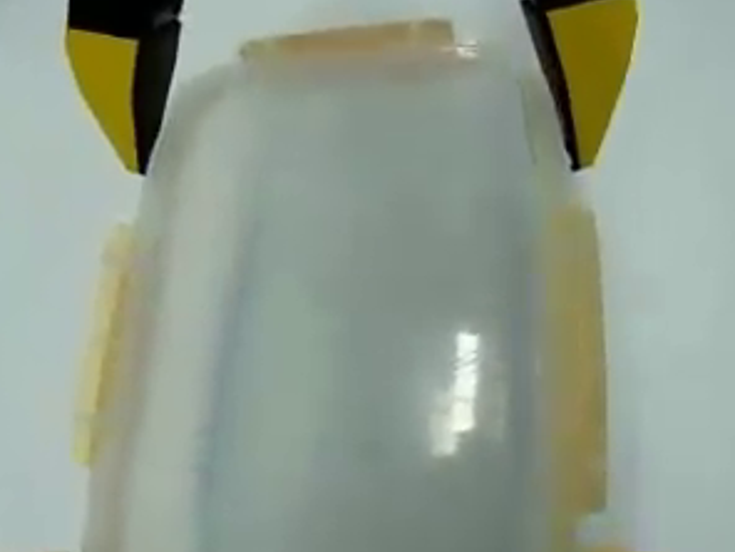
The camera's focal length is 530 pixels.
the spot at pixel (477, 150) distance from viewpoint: 16.6 centimeters
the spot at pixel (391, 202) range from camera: 16.6 centimeters
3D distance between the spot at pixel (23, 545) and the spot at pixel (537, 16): 26.0 centimeters
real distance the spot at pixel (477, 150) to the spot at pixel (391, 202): 3.4 centimeters
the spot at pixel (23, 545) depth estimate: 16.9 centimeters
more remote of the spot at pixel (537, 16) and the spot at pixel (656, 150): The spot at pixel (656, 150)
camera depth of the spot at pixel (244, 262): 17.0 centimeters
